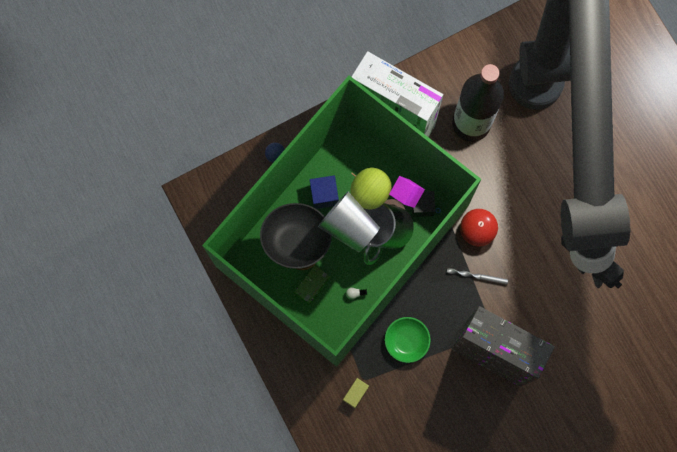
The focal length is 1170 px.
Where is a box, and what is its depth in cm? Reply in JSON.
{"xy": [503, 347], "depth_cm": 199.6}
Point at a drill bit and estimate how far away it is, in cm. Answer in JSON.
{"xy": [479, 276], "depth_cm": 222.8}
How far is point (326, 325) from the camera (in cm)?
221.7
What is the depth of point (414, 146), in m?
2.155
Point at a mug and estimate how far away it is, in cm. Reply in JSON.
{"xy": [386, 227], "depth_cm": 222.8}
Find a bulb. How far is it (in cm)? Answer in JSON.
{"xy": [355, 293], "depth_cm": 220.8}
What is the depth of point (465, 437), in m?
2.177
